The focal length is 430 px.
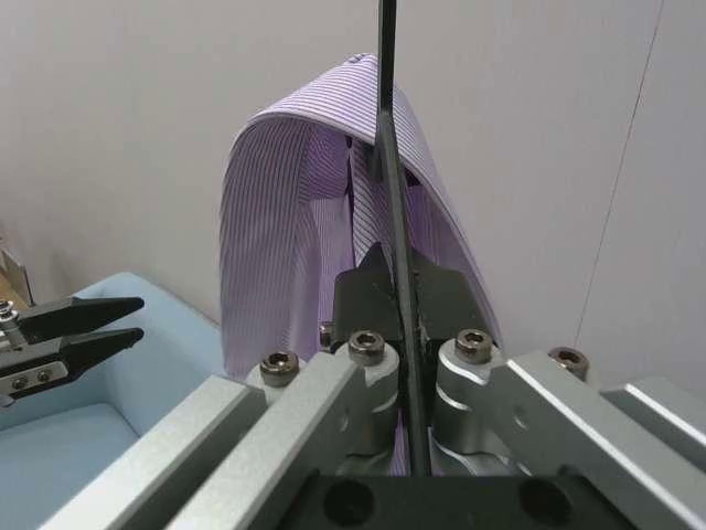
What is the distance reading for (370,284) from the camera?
157 millimetres

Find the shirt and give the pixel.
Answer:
[275,242]

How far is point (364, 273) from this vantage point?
0.540 feet
